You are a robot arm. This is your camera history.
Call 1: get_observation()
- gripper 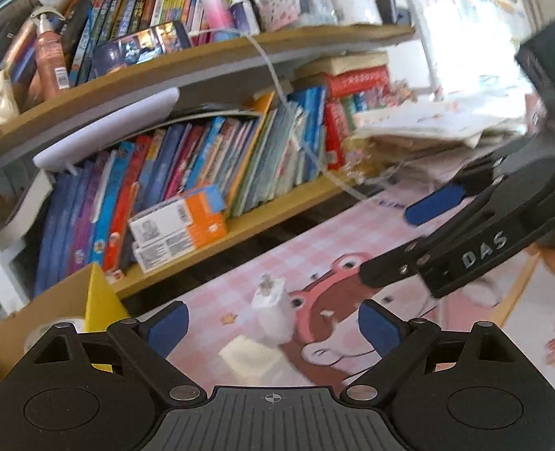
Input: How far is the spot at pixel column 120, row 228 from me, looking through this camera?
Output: 17 inches
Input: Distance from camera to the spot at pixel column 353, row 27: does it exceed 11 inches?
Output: Yes
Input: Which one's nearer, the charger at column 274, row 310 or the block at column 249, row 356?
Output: The block
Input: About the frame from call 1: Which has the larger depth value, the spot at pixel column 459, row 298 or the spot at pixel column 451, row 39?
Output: The spot at pixel column 451, row 39
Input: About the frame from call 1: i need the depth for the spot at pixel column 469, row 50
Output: 47 inches
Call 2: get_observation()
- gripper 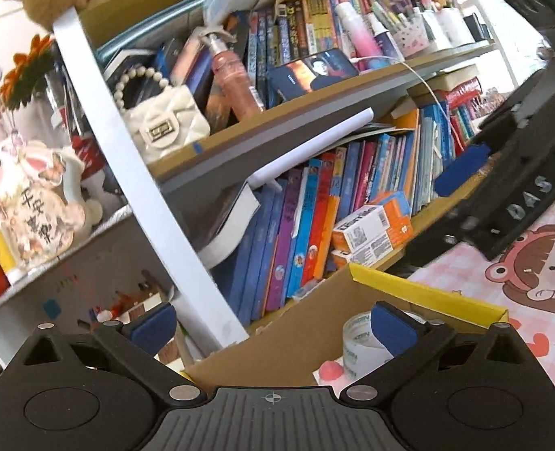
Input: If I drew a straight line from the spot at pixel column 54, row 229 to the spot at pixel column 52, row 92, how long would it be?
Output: 14 inches
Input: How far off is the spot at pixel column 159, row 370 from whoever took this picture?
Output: 3 inches
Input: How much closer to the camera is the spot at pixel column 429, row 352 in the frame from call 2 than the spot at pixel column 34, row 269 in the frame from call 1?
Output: 12 inches
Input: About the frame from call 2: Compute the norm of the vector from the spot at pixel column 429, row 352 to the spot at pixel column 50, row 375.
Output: 4 inches
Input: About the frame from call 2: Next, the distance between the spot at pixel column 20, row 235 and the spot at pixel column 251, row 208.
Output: 13 inches
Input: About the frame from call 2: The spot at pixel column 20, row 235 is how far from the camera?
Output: 12 inches
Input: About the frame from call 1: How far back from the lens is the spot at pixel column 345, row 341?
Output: 10 inches
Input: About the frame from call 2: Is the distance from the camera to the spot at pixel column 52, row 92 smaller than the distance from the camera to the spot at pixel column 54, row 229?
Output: No
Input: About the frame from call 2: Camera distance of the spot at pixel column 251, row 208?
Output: 17 inches
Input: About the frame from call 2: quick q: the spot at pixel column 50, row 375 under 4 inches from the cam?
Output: Yes
